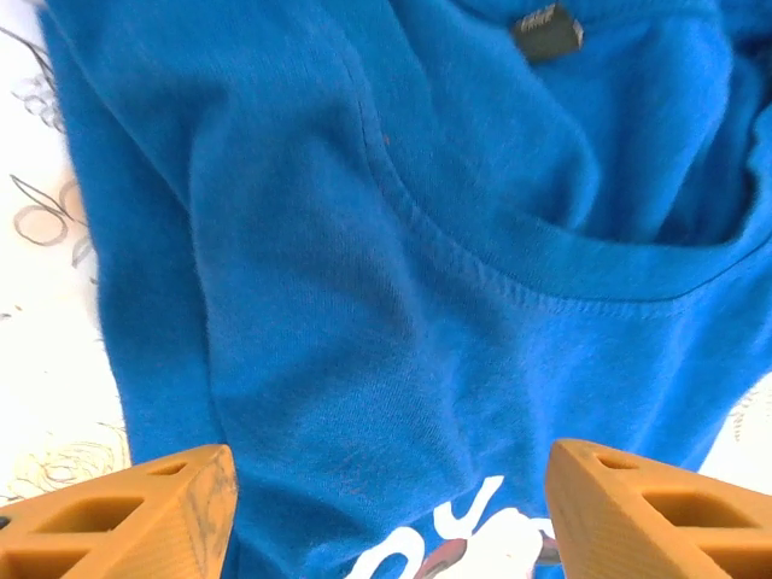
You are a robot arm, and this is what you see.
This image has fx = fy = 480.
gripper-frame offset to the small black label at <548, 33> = right: 4.0 centimeters, then up: 7.9 centimeters, then forward: 6.7 centimeters
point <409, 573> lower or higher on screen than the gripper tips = lower
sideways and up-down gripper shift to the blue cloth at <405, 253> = right: 0.4 centimeters, then up: 2.9 centimeters
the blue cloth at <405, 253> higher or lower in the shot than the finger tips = higher
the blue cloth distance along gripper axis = 4.2 centimeters
